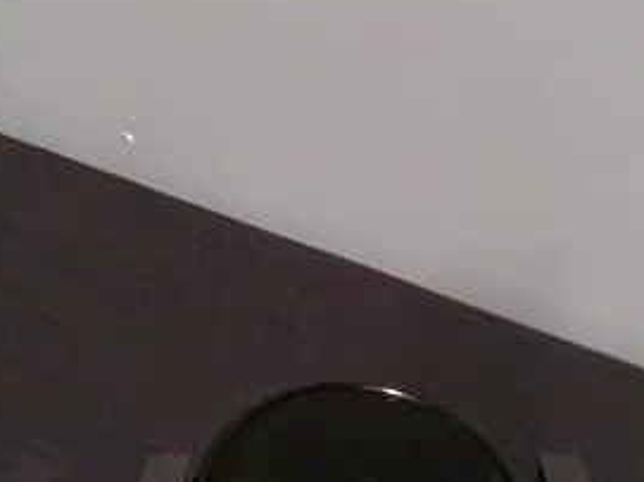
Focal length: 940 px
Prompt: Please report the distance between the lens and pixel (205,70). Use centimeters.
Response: I'd estimate 35.6 cm.

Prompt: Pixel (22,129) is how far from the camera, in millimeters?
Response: Estimated at 410 mm.

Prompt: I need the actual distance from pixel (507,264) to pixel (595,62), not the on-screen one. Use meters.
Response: roughly 0.085 m

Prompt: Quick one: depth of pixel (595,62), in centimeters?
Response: Somewhere near 29.8 cm.

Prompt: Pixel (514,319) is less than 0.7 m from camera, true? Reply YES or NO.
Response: YES

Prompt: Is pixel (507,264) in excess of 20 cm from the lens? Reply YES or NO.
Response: YES

